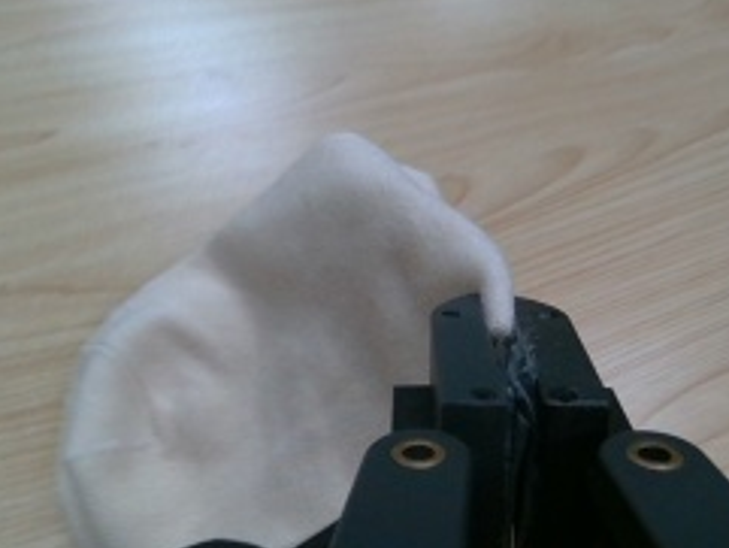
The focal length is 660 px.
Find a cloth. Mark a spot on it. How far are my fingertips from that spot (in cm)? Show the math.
Where the fingertips would meet: pixel (485, 386), depth ≈ 11.4 cm
Cloth: pixel (249, 361), depth ≈ 16.1 cm
Ahead = object depth − fingertip depth = 16.1 − 11.4 = 4.7 cm
Right of the fingertips ≈ -5.4 cm
Down from the fingertips ≈ -0.3 cm
Straight-line distance = √(ahead² + right² + down²) = √(4.7² + (-5.4)² + (-0.3)²) = 7.2 cm
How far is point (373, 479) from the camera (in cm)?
7.0
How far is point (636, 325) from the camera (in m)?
0.199
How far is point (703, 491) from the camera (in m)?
0.068
